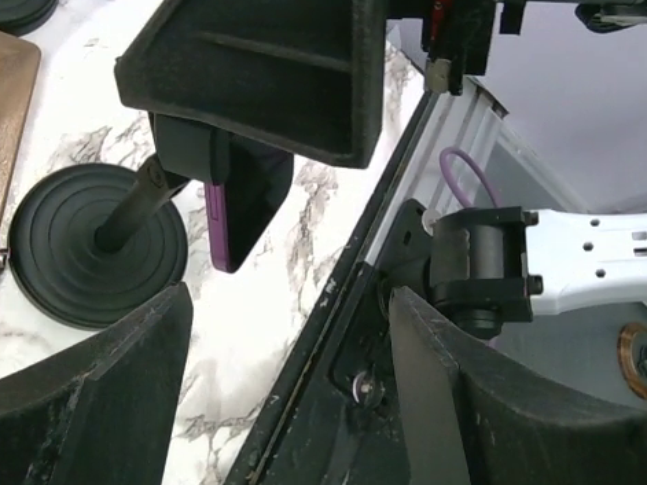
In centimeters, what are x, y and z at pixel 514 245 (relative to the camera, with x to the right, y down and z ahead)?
(12.8, 0.2, 36.2)

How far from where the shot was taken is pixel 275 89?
132mm

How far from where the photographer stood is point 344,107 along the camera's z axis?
0.417 feet

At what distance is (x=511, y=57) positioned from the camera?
592mm

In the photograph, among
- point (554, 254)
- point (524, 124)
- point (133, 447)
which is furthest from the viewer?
point (524, 124)

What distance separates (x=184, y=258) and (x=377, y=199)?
20.4cm

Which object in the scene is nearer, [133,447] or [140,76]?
[133,447]

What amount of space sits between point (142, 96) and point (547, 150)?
61.8 centimetres

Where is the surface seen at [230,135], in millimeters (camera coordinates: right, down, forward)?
(-31, -36, 179)

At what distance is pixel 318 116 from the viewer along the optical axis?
13.1cm

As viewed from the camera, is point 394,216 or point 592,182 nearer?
point 394,216

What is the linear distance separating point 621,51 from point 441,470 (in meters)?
0.58

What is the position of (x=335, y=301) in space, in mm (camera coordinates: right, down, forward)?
(10, 49, 454)

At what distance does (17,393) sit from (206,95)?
0.294 ft

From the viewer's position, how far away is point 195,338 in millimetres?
378

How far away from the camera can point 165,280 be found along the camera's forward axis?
1.202ft

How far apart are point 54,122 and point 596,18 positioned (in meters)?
0.34

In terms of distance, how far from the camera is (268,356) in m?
0.41

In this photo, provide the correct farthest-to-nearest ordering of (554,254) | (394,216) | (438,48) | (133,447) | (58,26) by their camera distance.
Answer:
(394,216), (58,26), (554,254), (438,48), (133,447)

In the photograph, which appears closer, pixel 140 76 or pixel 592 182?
pixel 140 76

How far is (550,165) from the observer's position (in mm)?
680

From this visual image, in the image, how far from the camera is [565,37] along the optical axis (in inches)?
21.70

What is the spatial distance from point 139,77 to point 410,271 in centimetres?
33.0
